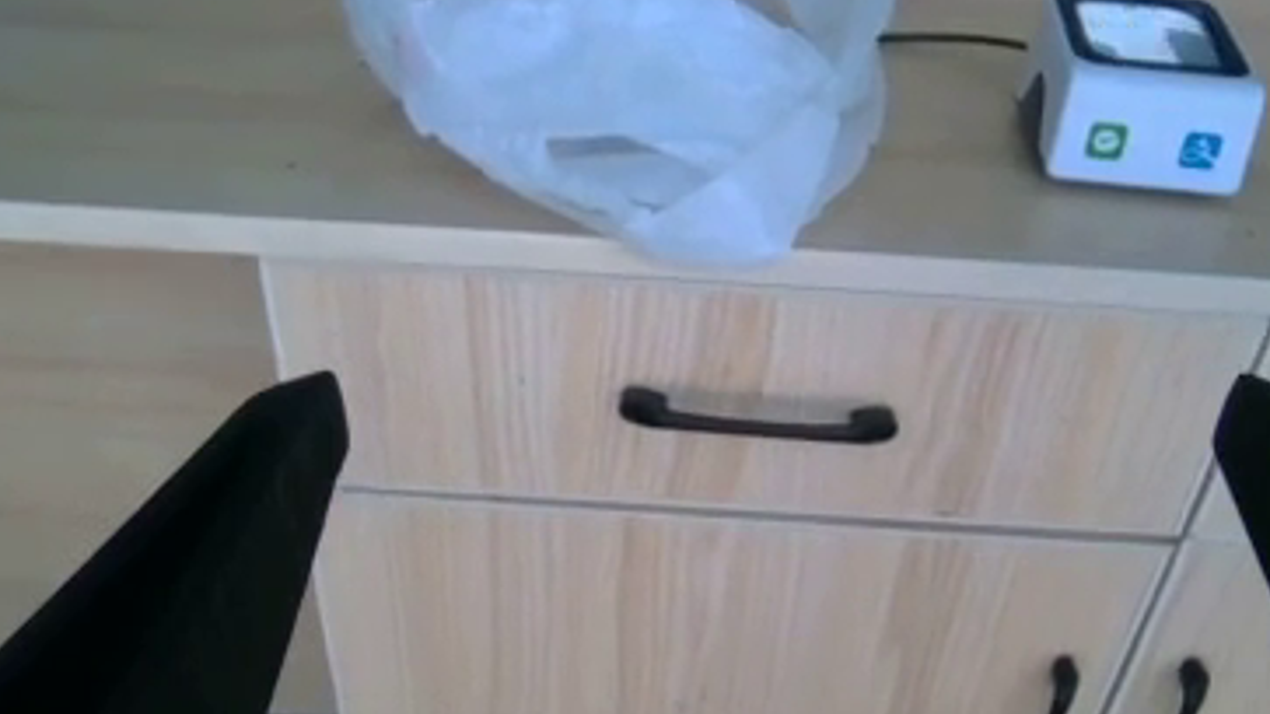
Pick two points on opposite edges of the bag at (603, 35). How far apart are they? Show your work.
Actual size ≈ 22.1 cm
Edges: (355, 35), (876, 35)
Size in the image = 876 − 355 = 521 px
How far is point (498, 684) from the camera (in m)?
0.672
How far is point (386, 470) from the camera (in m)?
0.573
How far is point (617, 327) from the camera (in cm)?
52.0
